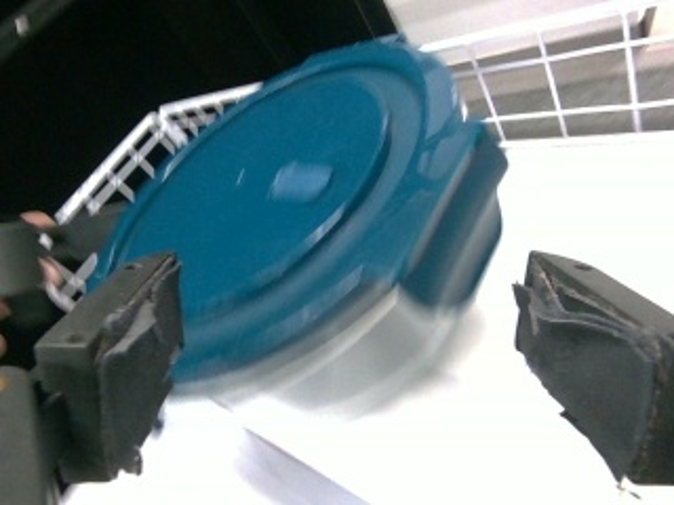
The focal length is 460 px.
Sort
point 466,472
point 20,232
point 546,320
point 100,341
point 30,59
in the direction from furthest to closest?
point 30,59 > point 466,472 > point 20,232 > point 546,320 > point 100,341

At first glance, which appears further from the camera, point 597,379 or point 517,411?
point 517,411

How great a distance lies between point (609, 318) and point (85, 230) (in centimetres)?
23.0

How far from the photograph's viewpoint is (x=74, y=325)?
6.8cm

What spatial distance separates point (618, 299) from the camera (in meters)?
0.077

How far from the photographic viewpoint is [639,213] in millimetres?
341

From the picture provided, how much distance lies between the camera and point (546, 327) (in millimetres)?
90

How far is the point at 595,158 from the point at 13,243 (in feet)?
1.332

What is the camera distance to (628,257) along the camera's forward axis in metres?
0.330

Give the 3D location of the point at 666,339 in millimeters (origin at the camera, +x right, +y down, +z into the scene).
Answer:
(46, 12, 67)

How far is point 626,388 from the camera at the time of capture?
7.3 centimetres

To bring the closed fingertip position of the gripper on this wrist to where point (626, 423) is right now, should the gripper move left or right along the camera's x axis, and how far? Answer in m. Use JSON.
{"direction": "right", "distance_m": 0.043}

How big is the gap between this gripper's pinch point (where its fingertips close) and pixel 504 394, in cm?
24.2

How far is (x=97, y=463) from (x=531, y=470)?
0.906ft

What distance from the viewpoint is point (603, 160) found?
15.00 inches

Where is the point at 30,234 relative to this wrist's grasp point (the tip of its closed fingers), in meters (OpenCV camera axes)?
(-0.108, -0.013, 0.039)

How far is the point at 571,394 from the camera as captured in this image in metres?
0.086

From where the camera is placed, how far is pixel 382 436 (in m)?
0.330

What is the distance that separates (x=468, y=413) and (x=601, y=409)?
25.1cm

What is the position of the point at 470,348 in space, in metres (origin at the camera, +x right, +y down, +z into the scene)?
(0.097, 0.070, 0.341)

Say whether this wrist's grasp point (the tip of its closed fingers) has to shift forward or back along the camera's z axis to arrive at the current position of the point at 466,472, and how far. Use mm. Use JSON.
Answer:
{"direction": "forward", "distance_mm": 180}

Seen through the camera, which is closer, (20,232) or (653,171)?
(20,232)

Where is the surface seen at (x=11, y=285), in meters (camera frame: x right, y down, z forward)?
(-0.111, 0.011, 0.149)

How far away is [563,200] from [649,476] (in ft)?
1.137

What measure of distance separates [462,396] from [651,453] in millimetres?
262

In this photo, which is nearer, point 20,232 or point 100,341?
point 100,341

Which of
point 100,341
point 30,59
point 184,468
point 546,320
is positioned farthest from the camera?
point 30,59
